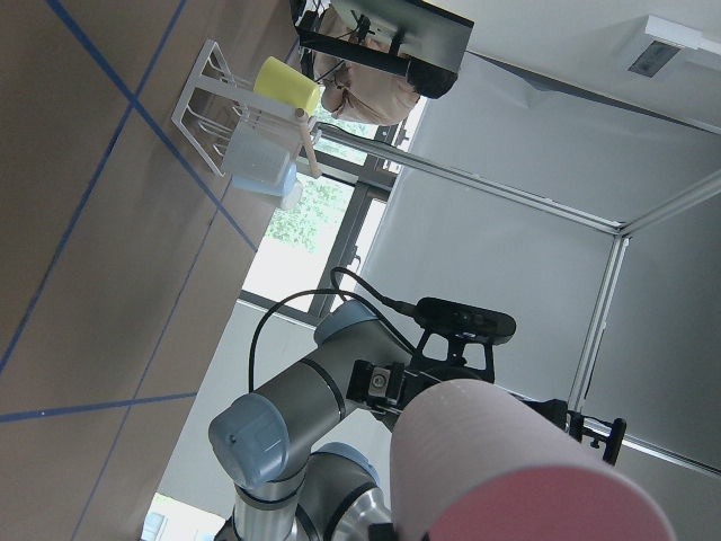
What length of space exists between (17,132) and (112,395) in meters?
0.513

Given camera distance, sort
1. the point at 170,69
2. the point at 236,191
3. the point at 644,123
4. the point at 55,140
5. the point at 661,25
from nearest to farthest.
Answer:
the point at 55,140, the point at 170,69, the point at 236,191, the point at 661,25, the point at 644,123

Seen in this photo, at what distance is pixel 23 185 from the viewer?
498mm

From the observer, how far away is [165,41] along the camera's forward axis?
0.645 metres

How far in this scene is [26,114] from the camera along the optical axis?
0.471 meters

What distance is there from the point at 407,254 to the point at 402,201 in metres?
0.289

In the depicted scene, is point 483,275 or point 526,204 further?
point 483,275

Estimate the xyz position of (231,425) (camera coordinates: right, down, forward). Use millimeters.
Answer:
(-119, 139, 480)

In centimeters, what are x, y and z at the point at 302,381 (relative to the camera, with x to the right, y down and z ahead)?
(-5.9, 11.0, 53.2)

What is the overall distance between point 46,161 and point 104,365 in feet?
1.235

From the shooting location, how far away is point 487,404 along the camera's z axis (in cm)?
17.0

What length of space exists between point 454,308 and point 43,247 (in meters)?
0.436

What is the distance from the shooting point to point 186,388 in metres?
1.221

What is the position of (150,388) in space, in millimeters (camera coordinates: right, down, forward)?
(-402, 219, 1001)

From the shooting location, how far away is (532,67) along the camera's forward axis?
2871 mm

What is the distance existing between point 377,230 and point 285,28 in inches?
69.29

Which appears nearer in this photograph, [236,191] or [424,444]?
[424,444]

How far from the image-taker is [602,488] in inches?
5.10

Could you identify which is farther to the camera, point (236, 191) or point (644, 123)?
point (644, 123)

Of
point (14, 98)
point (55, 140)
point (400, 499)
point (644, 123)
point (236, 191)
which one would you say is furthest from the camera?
point (644, 123)

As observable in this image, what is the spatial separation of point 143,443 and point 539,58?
2659 mm

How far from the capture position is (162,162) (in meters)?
0.745

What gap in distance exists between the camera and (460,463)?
141 millimetres
